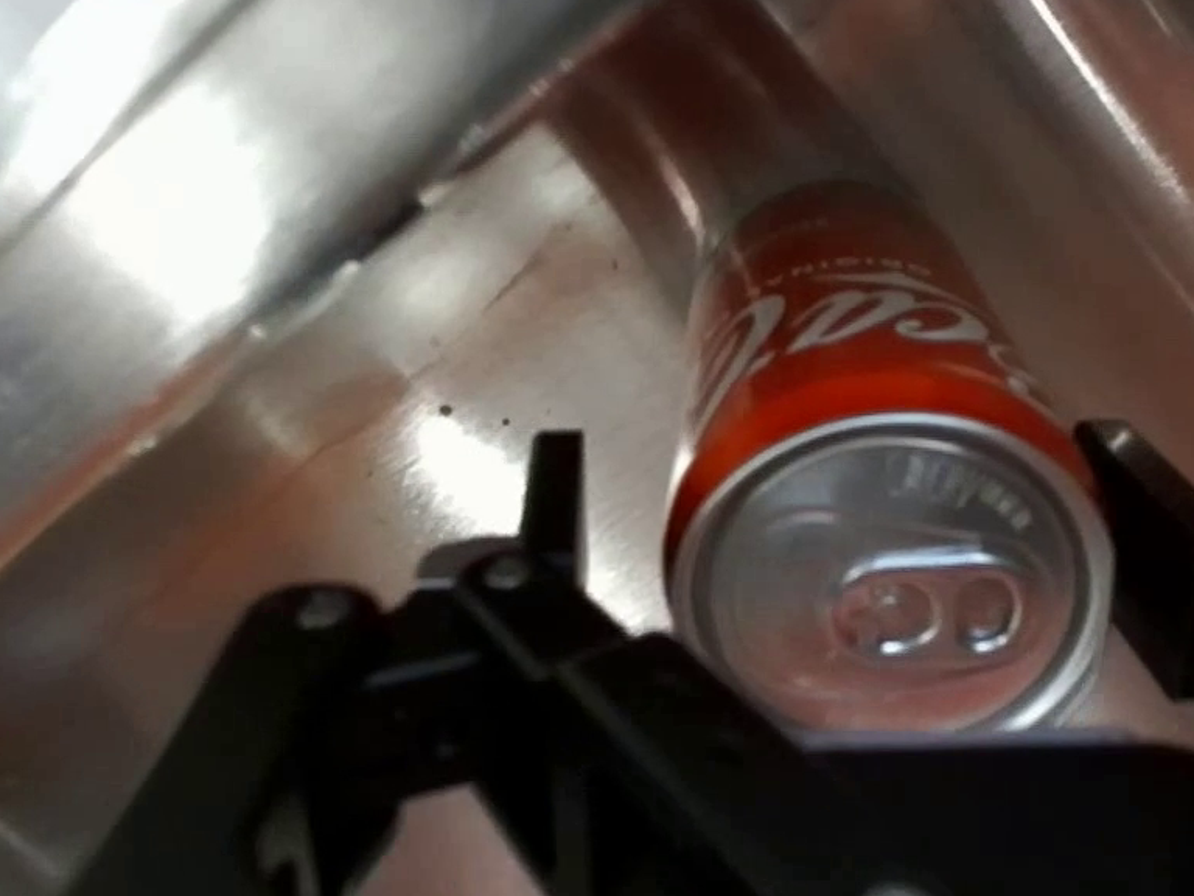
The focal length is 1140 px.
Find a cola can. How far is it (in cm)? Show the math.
Location: (857, 355)
Endpoints: (678, 455), (1078, 455)
Size in pixels = 1078 - 678 = 400 px
Real size ≈ 4.9 cm
Depth = focal length × real size / size in pixels = 1140 × 4.9 / 400 = 14.0 cm
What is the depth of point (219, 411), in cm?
24.6
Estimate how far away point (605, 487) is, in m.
0.251
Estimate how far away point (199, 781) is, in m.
0.092
